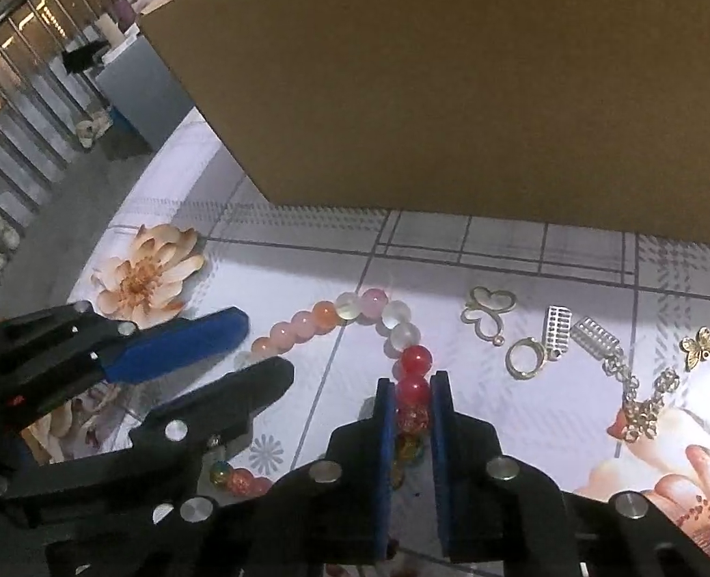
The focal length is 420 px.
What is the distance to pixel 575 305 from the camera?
0.388 ft

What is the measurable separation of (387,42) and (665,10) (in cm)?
6.7

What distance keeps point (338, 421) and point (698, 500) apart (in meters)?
0.11

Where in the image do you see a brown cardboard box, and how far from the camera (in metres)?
(551,70), 0.082 metres

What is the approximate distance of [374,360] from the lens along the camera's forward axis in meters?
0.14

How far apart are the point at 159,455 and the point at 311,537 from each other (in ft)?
0.18

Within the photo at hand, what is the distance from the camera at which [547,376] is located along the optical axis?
0.367 ft

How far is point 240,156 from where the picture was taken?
170 millimetres

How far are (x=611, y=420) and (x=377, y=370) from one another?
0.244 feet

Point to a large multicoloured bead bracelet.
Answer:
(339, 316)

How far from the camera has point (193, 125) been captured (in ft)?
0.94

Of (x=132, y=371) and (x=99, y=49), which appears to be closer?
(x=132, y=371)

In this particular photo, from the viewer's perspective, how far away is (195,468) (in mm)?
105

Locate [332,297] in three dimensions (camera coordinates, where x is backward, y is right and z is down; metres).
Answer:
(-0.157, -0.008, 0.003)

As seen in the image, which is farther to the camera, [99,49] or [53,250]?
[53,250]

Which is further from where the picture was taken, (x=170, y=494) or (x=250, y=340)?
(x=250, y=340)

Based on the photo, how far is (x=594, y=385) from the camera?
0.343 ft

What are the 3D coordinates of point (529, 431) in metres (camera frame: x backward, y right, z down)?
(-0.106, 0.048, 0.041)

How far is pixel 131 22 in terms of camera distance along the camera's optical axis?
48.45 inches
